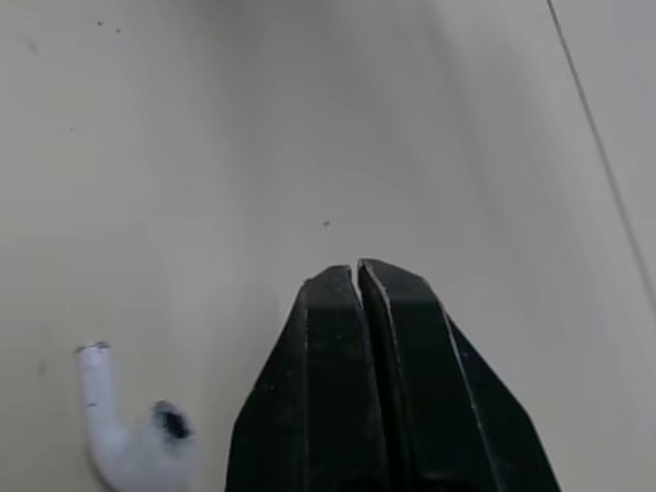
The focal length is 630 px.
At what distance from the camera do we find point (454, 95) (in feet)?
0.693

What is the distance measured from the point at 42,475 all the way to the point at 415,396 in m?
0.070

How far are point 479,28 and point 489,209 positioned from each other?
0.255 ft

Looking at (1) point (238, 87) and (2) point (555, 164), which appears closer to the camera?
(1) point (238, 87)

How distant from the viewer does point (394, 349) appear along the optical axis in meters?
0.071

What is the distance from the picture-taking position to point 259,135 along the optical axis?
15.4 cm

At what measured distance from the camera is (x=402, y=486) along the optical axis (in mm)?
62

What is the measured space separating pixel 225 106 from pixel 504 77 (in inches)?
4.97

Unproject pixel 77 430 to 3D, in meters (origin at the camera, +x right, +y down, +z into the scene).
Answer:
(-0.043, 0.031, 0.107)

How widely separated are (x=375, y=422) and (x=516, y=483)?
1.5 centimetres

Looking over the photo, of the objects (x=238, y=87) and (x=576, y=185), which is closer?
(x=238, y=87)

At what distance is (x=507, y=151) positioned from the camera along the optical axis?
0.220 meters

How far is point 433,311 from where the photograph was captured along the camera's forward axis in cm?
7.7

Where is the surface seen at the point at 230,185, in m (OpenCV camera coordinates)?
(-0.022, -0.014, 0.144)

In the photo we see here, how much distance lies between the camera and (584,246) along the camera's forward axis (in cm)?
22.9

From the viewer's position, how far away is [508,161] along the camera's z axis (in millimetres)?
219

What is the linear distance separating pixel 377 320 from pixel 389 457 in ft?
0.059

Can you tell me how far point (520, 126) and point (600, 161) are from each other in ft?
0.162

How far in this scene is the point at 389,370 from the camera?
2.74 inches

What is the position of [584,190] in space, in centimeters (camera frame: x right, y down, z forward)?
(9.8, -2.1, 24.2)
